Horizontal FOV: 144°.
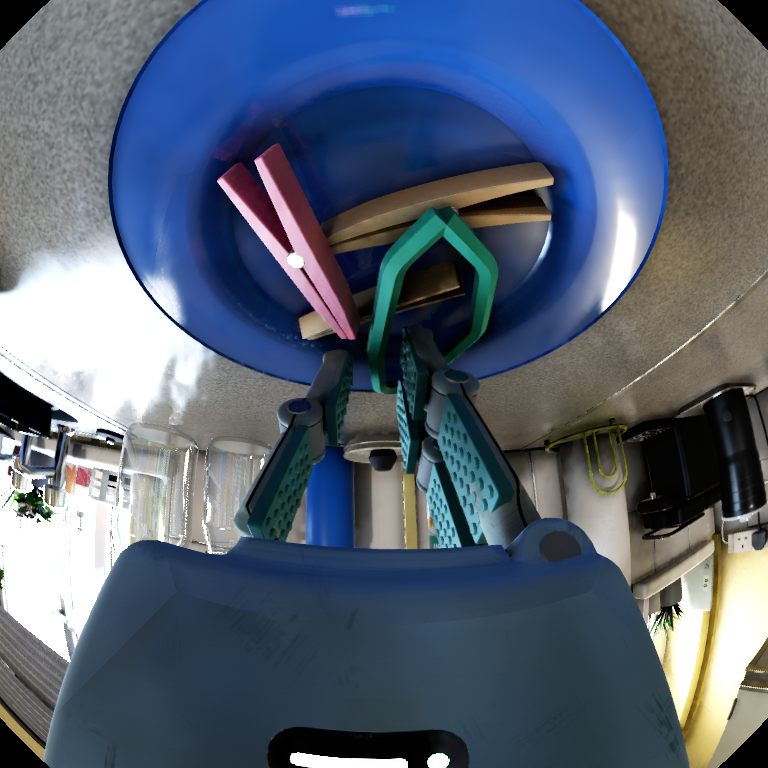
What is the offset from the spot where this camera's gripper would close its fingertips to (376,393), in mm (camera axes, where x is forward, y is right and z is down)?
(103, -2, 6)

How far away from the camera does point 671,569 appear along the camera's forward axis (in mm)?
339

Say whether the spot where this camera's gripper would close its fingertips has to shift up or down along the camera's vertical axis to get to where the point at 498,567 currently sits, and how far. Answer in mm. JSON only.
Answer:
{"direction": "down", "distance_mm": 26}

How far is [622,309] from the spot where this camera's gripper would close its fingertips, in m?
0.146

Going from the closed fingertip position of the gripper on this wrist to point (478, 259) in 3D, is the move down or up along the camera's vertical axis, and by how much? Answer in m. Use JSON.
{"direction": "up", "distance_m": 0.039}

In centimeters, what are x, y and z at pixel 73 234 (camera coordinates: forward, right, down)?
(7.0, -13.2, -6.4)

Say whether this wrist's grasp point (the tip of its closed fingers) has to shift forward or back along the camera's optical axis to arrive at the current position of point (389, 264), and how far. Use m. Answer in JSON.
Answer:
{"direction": "back", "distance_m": 0.047}

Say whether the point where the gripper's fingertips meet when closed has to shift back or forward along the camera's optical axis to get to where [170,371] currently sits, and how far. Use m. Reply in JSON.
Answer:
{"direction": "forward", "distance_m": 0.057}

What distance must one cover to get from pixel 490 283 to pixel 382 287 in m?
0.037

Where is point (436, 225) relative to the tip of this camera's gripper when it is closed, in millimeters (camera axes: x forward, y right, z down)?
(-58, 17, -43)

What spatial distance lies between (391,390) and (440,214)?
0.334 ft

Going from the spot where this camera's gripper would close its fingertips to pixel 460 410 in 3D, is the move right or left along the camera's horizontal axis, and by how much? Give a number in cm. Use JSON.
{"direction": "right", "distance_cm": 2.3}

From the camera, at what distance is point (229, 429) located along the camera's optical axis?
32.0 cm

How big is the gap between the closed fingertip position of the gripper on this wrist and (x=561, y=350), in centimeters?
13.1

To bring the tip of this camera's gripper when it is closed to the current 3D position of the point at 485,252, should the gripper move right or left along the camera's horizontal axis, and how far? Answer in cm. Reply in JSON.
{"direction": "right", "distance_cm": 3.4}

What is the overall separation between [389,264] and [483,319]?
0.160 ft

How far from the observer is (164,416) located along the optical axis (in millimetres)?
281

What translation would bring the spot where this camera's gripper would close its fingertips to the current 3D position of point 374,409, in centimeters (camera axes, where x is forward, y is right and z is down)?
(13.5, -0.5, 2.1)

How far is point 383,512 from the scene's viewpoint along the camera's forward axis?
0.424m

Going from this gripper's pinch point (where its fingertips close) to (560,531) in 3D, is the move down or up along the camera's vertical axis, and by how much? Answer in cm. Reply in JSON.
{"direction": "down", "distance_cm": 2.3}
